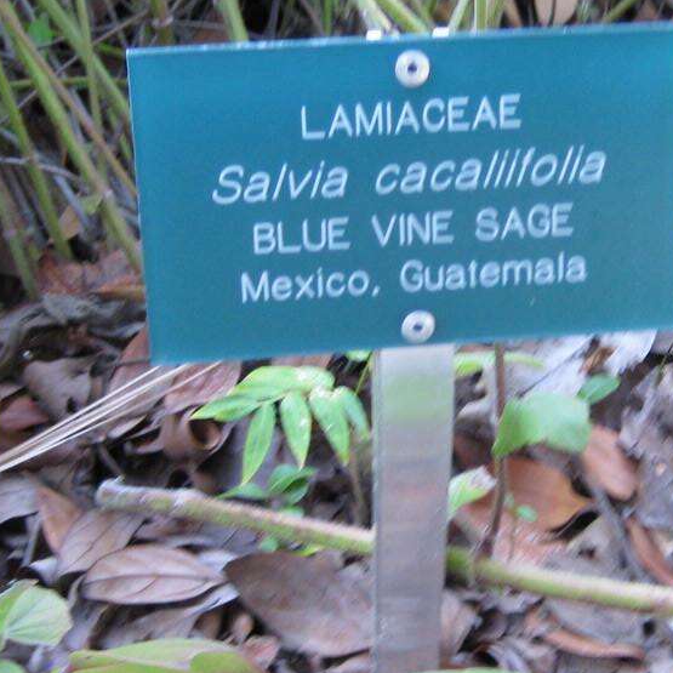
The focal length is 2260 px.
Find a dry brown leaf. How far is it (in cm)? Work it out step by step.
Pixel: (150, 576)
Opposite edges: (86, 579), (222, 575)
Apparent size = √((222 − 86)² + (579 − 575)²) = 136 px
True size ≈ 4.7 cm
Depth = focal length × true size ÷ apparent size = 2260 × 4.7 ÷ 136 = 78.1 cm
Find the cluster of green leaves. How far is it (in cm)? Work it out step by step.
Pixel: (287, 414)
Opposite edges: (193, 415), (365, 414)
Apparent size = √((365 − 193)² + (415 − 414)²) = 172 px
True size ≈ 5.4 cm
Depth = focal length × true size ÷ apparent size = 2260 × 5.4 ÷ 172 = 71.0 cm
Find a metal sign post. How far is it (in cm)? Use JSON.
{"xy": [412, 505], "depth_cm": 67.4}
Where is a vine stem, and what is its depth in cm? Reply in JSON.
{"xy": [633, 595], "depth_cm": 72.4}
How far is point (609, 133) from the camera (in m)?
0.635
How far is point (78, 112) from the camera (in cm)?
90.4
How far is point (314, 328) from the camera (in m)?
0.638
